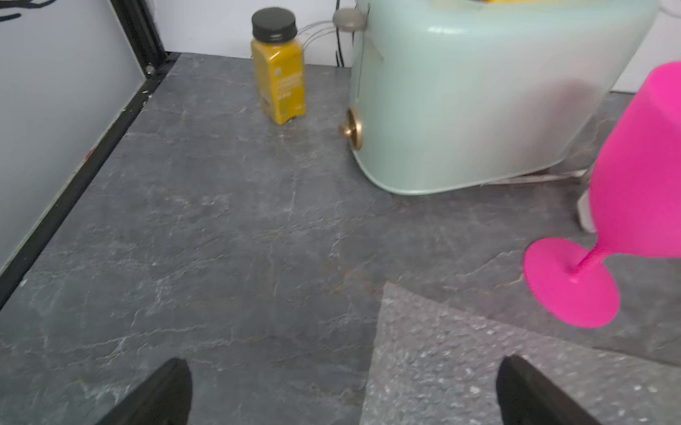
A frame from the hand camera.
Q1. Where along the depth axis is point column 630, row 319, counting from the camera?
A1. About 269 millimetres

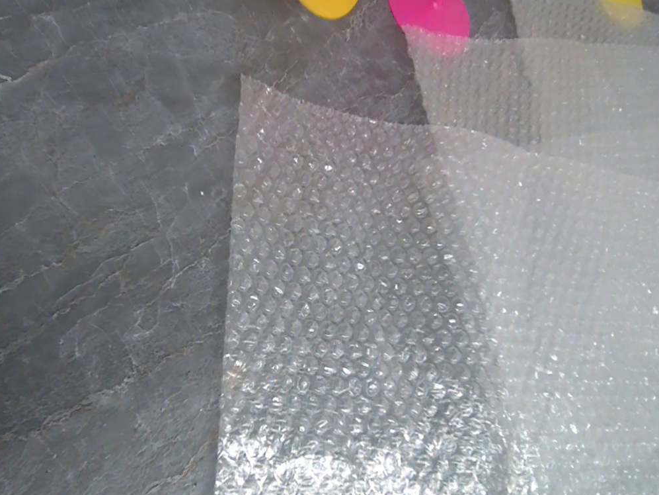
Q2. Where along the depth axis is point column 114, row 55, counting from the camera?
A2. About 227 millimetres

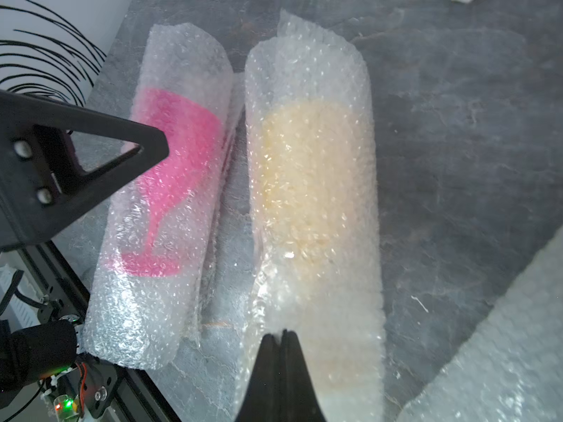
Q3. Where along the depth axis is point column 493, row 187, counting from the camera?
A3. About 187 millimetres

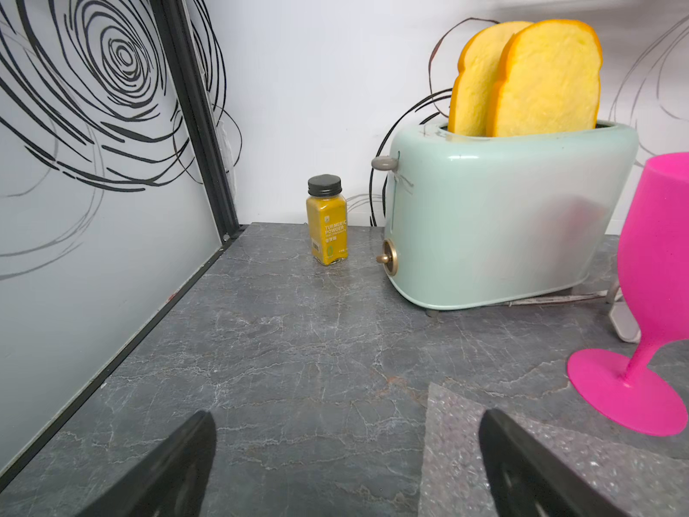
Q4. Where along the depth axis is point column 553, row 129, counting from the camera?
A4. About 259 millimetres

